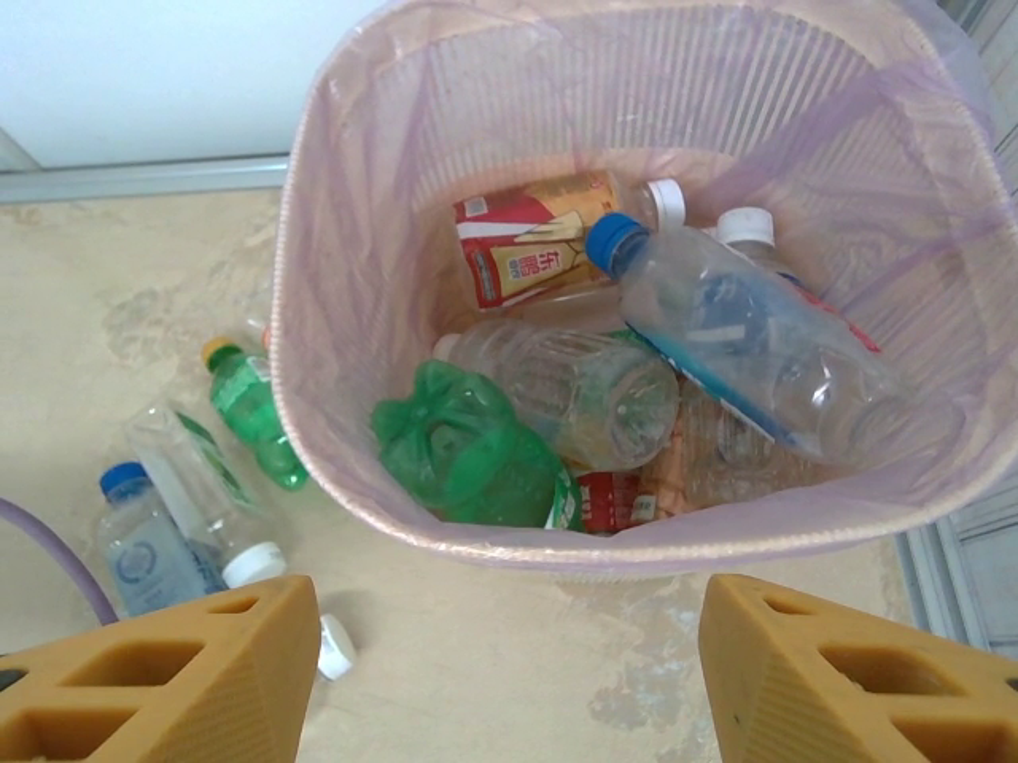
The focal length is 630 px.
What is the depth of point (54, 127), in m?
0.702
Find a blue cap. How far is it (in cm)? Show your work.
Location: (616, 226)
Edge pixels: (593, 261), (630, 217)
Size in the image = sqrt((630 - 593)^2 + (261 - 217)^2) = 57 px
Actual size ≈ 2.9 cm
Depth = focal length * actual size / size in the image = 630 * 2.9 / 57 = 32.1 cm
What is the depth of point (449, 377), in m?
0.267
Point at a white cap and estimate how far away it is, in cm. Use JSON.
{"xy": [263, 563], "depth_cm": 43.1}
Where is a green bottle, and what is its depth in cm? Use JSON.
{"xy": [242, 390], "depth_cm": 47.3}
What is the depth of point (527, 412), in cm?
32.3
